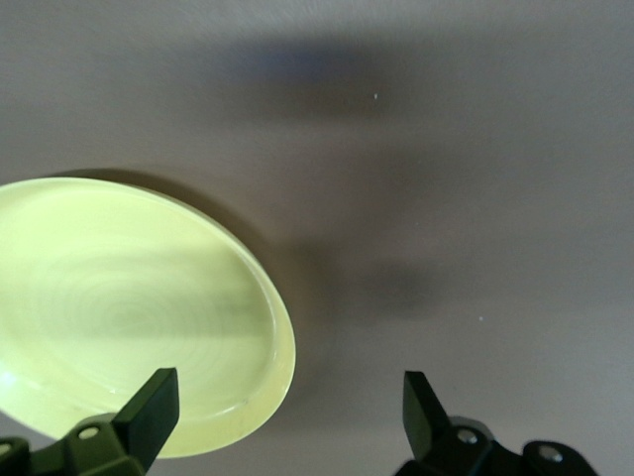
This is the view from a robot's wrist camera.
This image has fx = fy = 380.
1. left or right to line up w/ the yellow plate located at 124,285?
left
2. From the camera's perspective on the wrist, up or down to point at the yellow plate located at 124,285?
up
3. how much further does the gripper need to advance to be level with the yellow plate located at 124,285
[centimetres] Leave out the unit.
4.4
